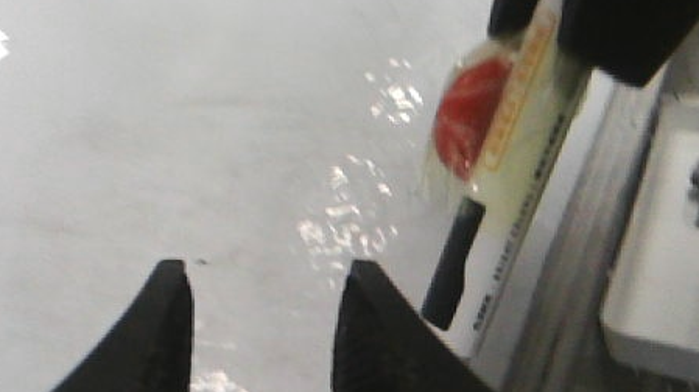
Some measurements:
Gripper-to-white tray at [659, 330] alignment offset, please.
Right by 21.8cm; down by 19.4cm.
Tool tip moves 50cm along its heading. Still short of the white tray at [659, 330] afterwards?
No.
